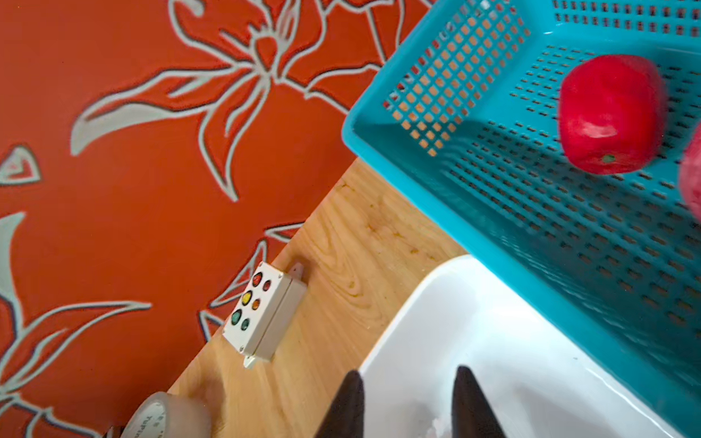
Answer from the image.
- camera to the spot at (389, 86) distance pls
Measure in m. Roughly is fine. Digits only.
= 0.35
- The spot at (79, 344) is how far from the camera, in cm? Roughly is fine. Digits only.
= 53
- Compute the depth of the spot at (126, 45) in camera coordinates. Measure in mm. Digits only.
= 407
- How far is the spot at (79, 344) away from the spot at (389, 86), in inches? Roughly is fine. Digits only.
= 19
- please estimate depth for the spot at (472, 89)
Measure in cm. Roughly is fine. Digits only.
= 37
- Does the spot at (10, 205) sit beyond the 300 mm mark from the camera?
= yep
